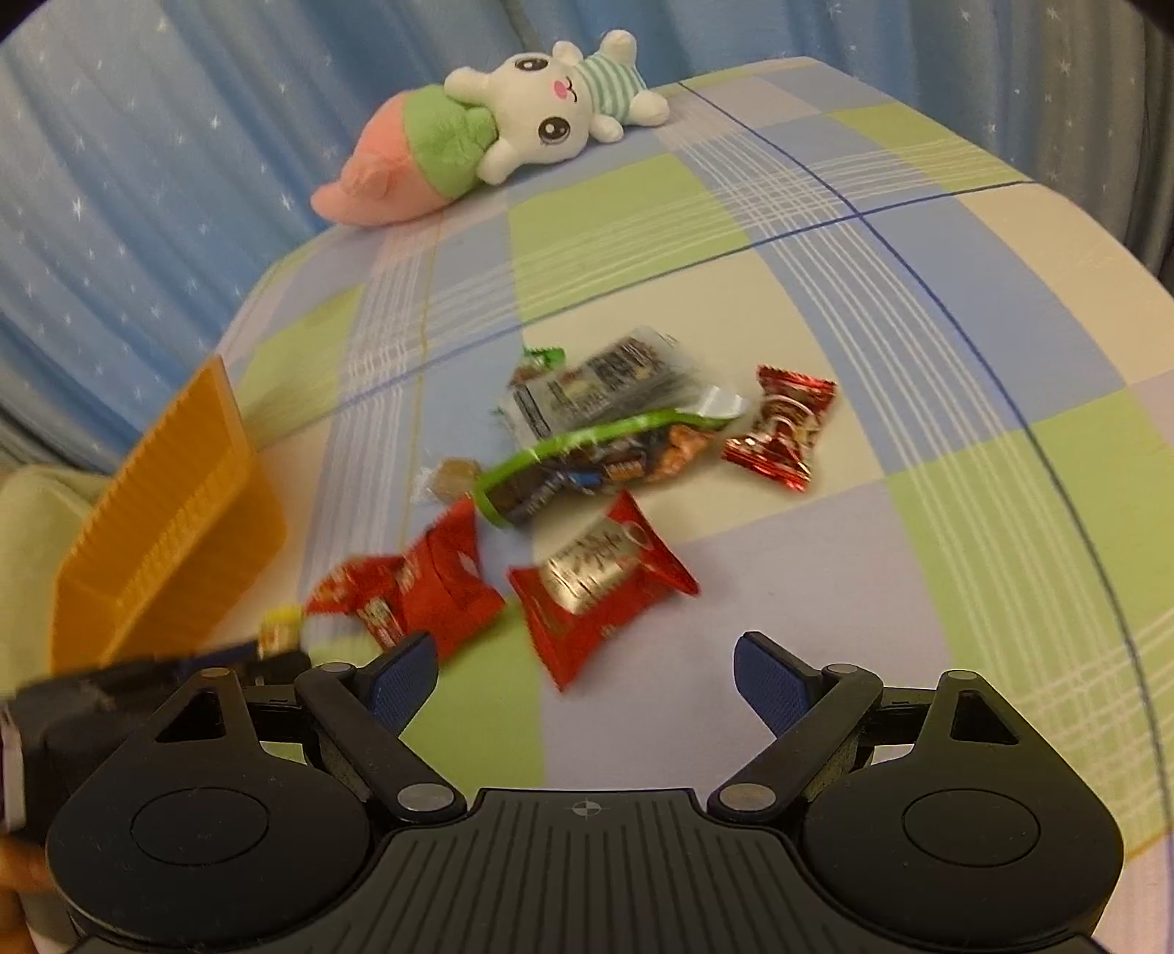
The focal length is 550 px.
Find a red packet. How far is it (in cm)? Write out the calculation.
Location: (601, 581)
Edges: (530, 634), (661, 540)
Apparent size = √((661 − 530)² + (634 − 540)²) = 161 px
True size ≈ 5.8 cm
Depth = focal length × true size ÷ apparent size = 550 × 5.8 ÷ 161 = 19.8 cm
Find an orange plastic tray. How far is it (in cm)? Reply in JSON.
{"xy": [189, 498], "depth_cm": 38.1}
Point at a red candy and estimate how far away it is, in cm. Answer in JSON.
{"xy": [789, 422], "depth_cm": 20.1}
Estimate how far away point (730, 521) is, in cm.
20.7
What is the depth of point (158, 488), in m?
0.36
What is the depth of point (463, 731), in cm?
20.1
